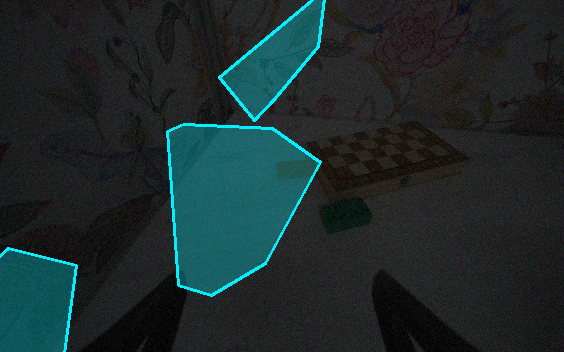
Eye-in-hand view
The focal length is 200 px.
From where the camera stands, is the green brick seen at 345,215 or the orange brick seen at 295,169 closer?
The green brick
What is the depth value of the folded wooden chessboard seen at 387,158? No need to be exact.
33 cm
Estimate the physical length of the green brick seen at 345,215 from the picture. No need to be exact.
7 cm
